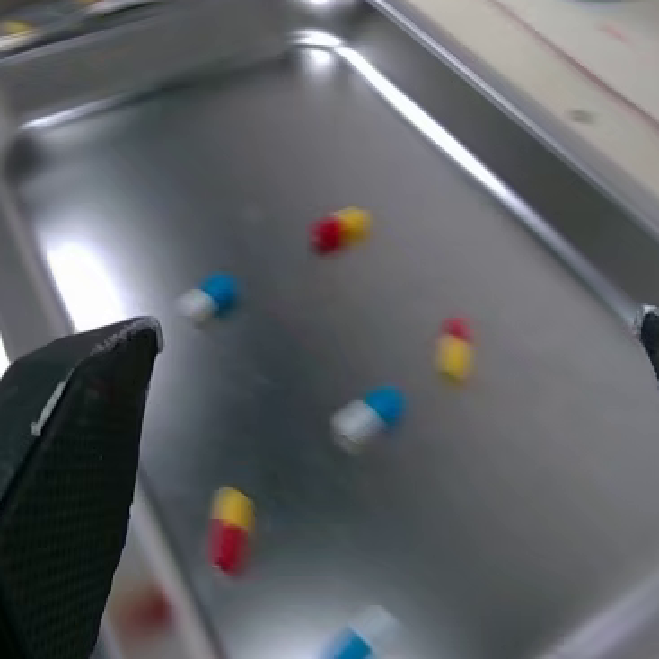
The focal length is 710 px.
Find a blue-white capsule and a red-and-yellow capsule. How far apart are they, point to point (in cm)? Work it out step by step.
Blue-white capsule: at (352, 652), depth ≈ 16.2 cm
Red-and-yellow capsule: at (232, 512), depth ≈ 18.2 cm
Offset across the image ≈ 4.1 cm
Depth offset = 18.2 - 16.2 = 2.0 cm
Distance = sqrt(offset across the image^2 + depth offset^2) = sqrt(4.1^2 + 2.0^2) = 4.6 cm
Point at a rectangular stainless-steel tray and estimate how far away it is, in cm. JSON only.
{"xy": [101, 171], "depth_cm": 27.1}
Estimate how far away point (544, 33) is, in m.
0.338
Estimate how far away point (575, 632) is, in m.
0.166
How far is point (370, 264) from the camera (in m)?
0.243
